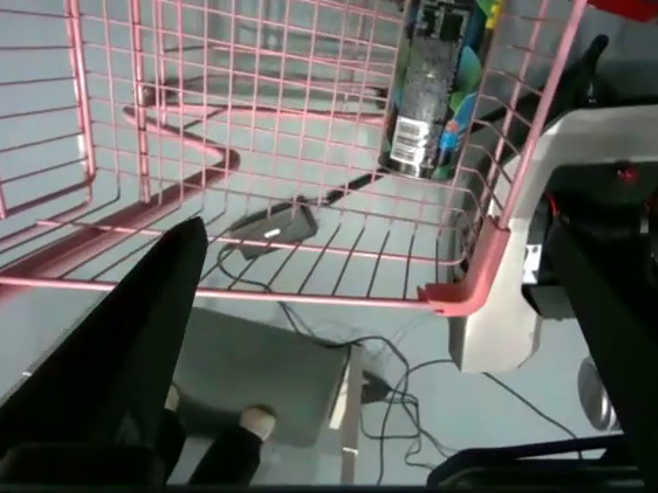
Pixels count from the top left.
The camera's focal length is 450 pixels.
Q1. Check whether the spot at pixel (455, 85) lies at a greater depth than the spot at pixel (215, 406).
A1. no

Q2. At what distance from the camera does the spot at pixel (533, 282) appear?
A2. 90.3 cm

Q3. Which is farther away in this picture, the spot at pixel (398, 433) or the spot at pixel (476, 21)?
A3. the spot at pixel (398, 433)

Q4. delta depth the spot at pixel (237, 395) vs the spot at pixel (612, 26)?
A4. 64.0 cm

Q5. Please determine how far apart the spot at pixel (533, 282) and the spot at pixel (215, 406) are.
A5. 104.9 cm

